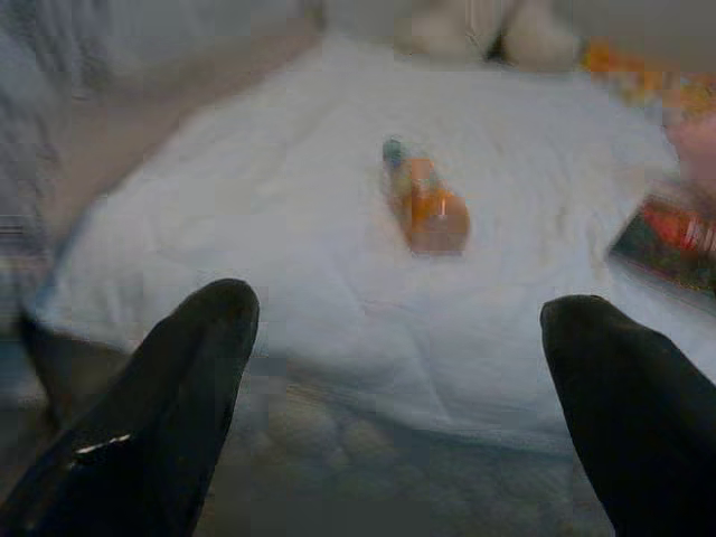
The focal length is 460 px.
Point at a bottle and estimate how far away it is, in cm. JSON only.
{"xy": [433, 218], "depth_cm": 40.9}
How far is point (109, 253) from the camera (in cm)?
38.2
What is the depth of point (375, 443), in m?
0.395
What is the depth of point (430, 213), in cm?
40.9
